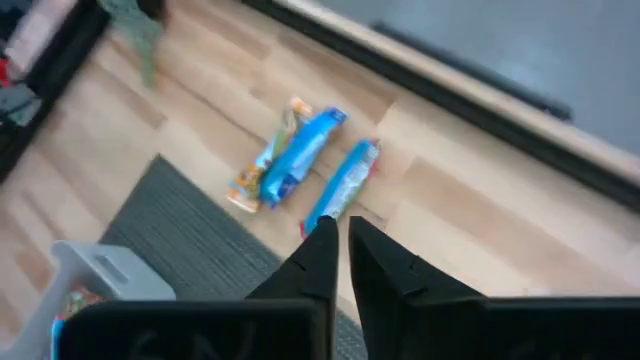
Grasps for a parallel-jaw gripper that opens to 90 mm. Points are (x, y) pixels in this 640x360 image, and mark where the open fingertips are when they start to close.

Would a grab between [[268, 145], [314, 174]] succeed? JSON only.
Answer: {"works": true}

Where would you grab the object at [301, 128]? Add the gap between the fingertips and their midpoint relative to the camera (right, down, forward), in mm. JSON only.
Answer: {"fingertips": [[264, 145], [318, 174]], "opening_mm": 76, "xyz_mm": [-31, -21, 369]}

